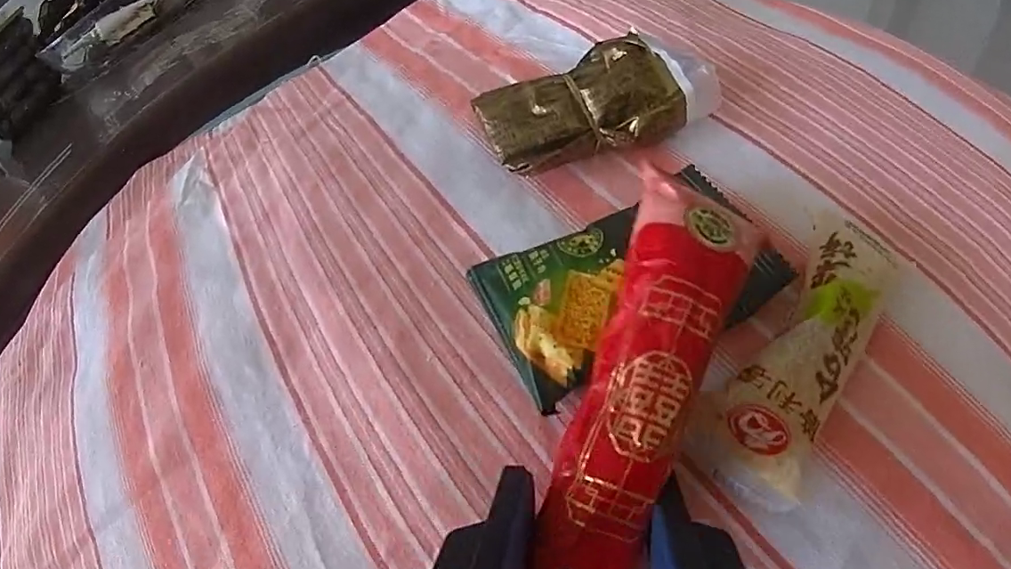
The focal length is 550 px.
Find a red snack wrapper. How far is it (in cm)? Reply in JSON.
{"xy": [691, 254], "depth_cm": 13.0}
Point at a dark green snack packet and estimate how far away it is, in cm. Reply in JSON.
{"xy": [548, 297], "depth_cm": 15.2}
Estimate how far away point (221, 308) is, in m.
0.180
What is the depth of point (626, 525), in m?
0.111
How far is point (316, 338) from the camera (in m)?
0.169
